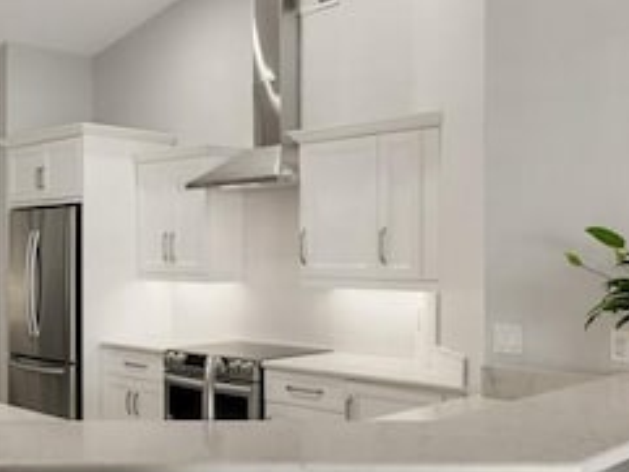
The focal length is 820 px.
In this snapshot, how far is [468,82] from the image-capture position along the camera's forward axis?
3534 millimetres

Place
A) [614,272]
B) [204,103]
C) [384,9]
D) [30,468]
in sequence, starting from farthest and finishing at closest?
[204,103]
[384,9]
[614,272]
[30,468]

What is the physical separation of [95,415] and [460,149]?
9.20 ft

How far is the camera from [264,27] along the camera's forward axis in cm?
481

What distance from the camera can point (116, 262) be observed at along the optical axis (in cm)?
524

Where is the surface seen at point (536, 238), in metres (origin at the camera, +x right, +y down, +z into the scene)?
(0.82, 0.01, 3.23)

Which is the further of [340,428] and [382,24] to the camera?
[382,24]

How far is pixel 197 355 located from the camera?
4545mm

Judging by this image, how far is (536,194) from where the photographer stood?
10.6 ft

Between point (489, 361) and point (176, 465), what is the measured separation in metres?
2.09

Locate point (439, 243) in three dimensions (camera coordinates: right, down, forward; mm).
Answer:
(537, 39, 3745)

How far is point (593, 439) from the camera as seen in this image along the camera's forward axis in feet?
5.85

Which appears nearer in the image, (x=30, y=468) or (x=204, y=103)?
(x=30, y=468)

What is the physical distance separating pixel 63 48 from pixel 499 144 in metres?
3.74

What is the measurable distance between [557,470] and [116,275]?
4086 millimetres

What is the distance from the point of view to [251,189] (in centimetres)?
499

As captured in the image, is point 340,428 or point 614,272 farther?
point 614,272

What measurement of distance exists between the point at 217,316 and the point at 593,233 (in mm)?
3058

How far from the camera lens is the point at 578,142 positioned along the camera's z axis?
315cm

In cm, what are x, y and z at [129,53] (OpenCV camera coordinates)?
(-136, -132, 585)

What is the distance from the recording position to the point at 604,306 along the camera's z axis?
2743 millimetres

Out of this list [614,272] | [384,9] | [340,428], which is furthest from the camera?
[384,9]

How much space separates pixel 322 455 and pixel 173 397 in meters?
3.28
